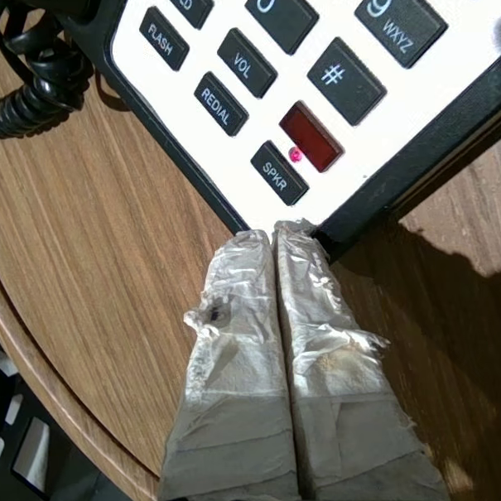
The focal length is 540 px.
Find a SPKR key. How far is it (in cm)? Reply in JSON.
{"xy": [280, 171], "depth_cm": 12.8}
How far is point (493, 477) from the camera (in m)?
0.158
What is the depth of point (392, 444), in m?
0.077
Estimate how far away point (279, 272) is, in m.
0.107
